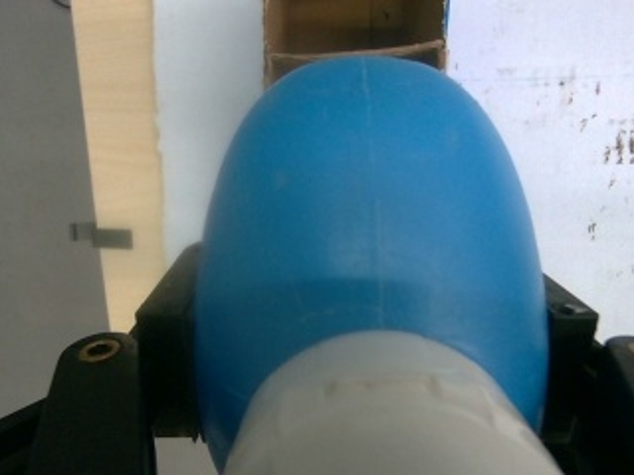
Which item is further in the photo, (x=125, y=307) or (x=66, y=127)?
(x=66, y=127)

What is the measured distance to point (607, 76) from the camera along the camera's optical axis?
387 millimetres

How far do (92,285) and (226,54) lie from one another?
0.974 metres

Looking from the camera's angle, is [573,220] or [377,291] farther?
[573,220]

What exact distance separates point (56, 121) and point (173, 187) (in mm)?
859

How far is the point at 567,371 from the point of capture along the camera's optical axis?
7.9 centimetres

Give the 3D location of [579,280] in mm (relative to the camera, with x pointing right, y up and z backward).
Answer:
(256, -42, -427)

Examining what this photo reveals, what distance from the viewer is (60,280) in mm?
1159

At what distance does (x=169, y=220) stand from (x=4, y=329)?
3.617ft

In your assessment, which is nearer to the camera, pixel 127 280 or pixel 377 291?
pixel 377 291

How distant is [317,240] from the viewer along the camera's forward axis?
68 millimetres

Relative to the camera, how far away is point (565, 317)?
7.7 centimetres

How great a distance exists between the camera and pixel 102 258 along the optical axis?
1.529ft

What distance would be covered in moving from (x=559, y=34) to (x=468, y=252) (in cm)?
40.6

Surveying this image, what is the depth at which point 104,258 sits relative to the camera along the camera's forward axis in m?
0.466

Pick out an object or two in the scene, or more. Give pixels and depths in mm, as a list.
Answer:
- bottle [367,220]: 69 mm

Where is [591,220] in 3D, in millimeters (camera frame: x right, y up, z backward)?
(259, 16, -414)

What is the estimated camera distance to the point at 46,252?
3.752 ft
